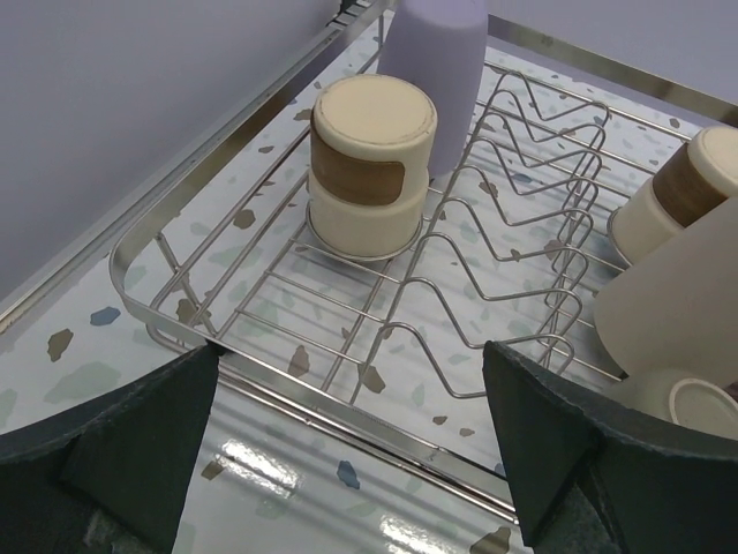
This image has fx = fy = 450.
**I want to know how far the surface at (x=398, y=262) is from the camera. Report lengths in metres.**
In this image, the depth of the surface at (x=398, y=262) is roughly 0.318 m.

**the depth at the surface at (x=379, y=521)? Report lengths in metres.**
The surface at (x=379, y=521) lies at roughly 0.221 m from the camera.

**Camera-to-surface at (x=224, y=267) range? Report lengths in metres.**
The surface at (x=224, y=267) lies at roughly 0.292 m from the camera.

**What's the camera's distance to the surface at (x=279, y=224)? Report lengths in metres.**
The camera's distance to the surface at (x=279, y=224) comes out to 0.320 m.

**Which has the larger depth value, the surface at (x=69, y=92) or the surface at (x=191, y=398)?**
In this photo, of the surface at (x=69, y=92) and the surface at (x=191, y=398), the more distant one is the surface at (x=69, y=92).

**Check: the surface at (x=447, y=496) nearer than 0.1 m to camera? True or false?**
false

